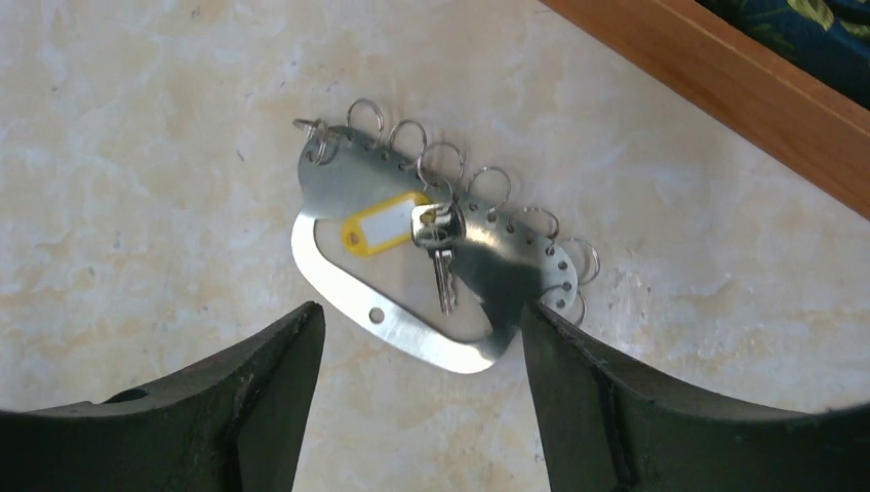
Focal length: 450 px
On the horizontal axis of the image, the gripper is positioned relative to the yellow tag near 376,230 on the right.
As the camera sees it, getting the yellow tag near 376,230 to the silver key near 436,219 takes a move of 1.2in to the right, 0.2in up and 0.3in back.
